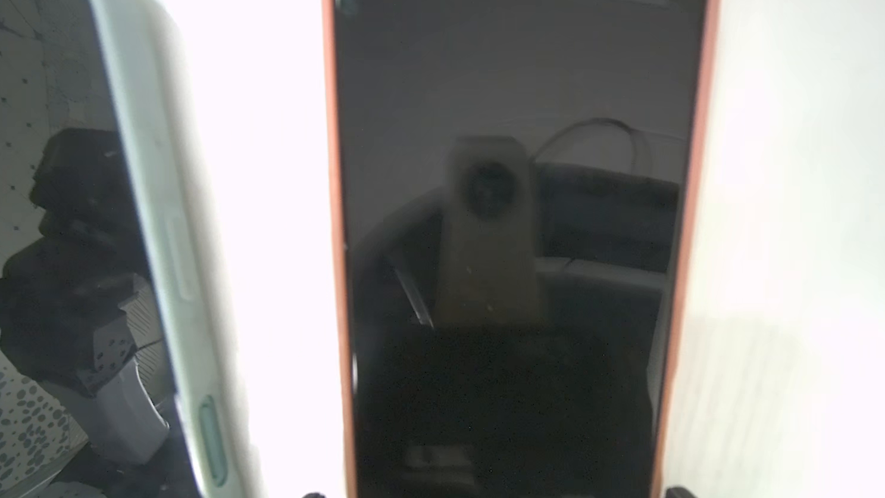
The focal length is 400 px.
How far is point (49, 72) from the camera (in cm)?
8.4
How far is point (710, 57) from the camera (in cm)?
8.7
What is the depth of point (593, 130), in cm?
8.5
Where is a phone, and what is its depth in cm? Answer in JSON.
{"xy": [519, 61], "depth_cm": 8.1}
